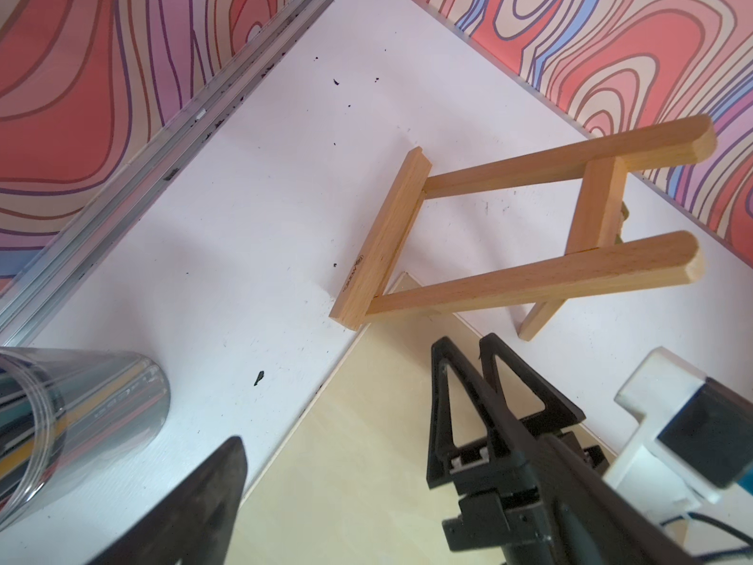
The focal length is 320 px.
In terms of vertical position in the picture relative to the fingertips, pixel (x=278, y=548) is further down.
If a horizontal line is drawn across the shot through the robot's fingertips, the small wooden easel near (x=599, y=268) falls above it.
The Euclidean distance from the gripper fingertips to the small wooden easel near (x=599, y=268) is 14 centimeters.
